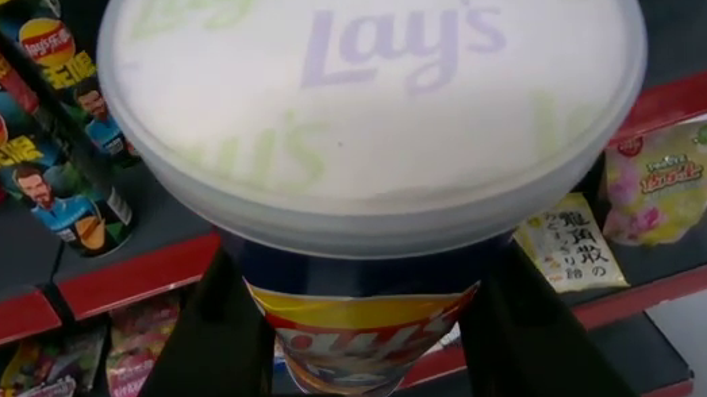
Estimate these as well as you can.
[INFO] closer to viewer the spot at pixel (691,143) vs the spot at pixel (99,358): The spot at pixel (691,143)
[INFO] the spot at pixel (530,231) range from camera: 773mm
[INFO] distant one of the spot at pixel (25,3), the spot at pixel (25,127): The spot at pixel (25,3)
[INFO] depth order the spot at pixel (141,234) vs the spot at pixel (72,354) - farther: The spot at pixel (72,354)
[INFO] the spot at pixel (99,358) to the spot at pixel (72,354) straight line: 69mm
